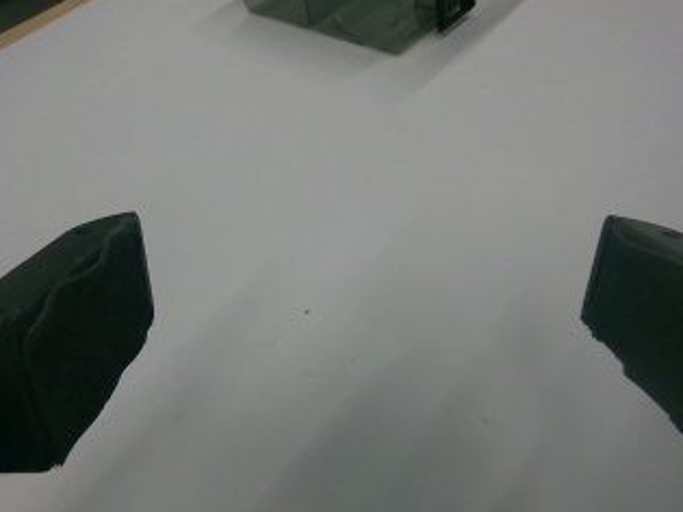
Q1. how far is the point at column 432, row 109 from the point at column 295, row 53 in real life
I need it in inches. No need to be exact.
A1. About 4 in.

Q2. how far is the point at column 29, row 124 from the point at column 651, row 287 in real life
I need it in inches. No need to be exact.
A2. About 12 in.

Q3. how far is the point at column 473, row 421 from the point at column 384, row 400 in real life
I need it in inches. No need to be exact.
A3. About 1 in.

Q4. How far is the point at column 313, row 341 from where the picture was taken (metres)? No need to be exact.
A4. About 0.14 m.

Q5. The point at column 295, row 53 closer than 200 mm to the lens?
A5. Nope.

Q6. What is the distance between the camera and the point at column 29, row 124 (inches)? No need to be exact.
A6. About 10 in.

